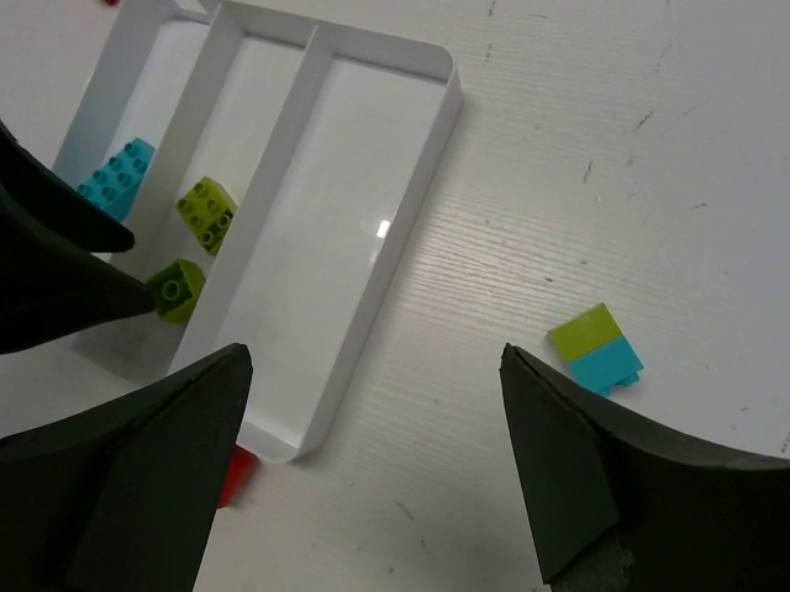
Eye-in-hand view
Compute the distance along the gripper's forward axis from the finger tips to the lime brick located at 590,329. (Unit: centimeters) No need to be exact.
6 cm.
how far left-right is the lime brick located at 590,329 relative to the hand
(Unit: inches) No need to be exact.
4 in right.
